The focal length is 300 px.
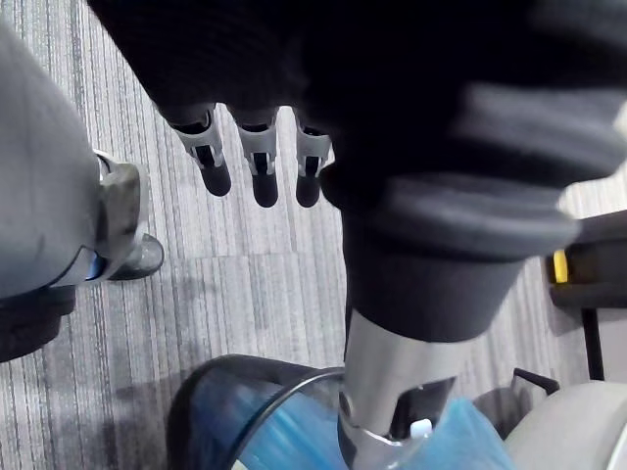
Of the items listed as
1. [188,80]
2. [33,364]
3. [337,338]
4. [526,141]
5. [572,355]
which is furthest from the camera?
[572,355]

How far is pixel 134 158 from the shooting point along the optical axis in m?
0.400

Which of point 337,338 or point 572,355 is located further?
point 572,355

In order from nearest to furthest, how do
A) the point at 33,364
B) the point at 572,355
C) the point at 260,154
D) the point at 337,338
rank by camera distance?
the point at 260,154
the point at 33,364
the point at 337,338
the point at 572,355

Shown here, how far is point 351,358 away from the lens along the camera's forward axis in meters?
0.081

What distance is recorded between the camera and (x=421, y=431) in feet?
0.273

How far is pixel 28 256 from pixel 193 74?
0.449 ft

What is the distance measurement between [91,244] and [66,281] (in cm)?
2.7

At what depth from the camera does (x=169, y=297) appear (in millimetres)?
404

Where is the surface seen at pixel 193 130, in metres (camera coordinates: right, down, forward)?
(-0.053, -0.047, 0.122)

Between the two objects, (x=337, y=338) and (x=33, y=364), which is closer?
(x=33, y=364)

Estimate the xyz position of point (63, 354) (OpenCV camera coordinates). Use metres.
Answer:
(-0.297, 0.128, 0.338)

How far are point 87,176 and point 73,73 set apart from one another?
0.319 m

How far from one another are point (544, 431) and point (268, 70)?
0.722m

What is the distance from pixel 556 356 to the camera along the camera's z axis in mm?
924

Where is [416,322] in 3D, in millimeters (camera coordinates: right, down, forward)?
(21, 17, 64)

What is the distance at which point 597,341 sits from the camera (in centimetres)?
114.3

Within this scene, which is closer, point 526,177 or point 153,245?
point 526,177

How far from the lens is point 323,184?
0.069 meters

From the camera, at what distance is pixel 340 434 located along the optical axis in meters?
0.097

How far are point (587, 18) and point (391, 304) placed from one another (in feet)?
0.173

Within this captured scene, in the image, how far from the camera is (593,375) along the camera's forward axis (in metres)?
1.071

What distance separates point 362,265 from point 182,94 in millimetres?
63
